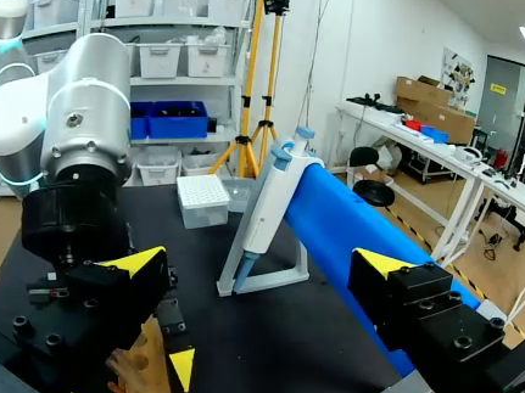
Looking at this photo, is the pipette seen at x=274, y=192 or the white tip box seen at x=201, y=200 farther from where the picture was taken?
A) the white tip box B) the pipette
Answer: A
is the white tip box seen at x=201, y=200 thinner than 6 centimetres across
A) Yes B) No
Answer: B
